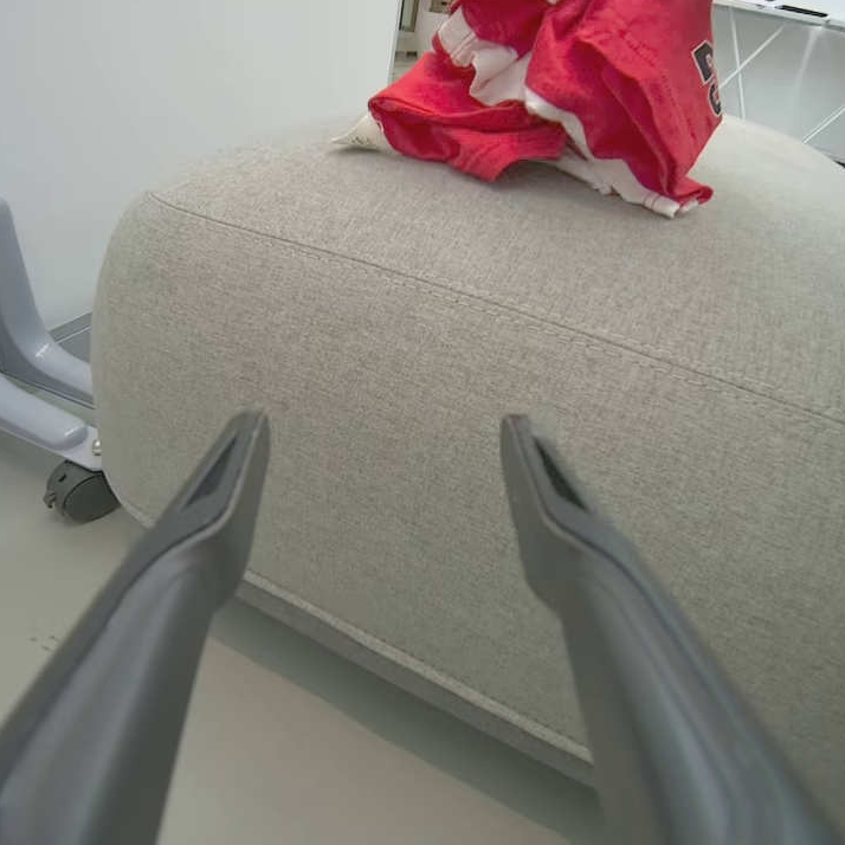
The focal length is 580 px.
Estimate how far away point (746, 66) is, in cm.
300.4
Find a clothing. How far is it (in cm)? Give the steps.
Location: (556, 88)
Endpoints: (368, 105), (721, 105)
Apparent size = 721 - 368 = 353 px
Physical size: about 17.4 cm
Distance = focal length * physical size / apparent size = 580 * 17.4 / 353 = 28.6 cm
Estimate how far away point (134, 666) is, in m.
0.061
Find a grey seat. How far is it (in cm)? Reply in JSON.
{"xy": [556, 384], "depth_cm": 23.9}
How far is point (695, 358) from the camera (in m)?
0.231
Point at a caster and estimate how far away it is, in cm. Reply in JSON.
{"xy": [81, 490], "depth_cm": 51.0}
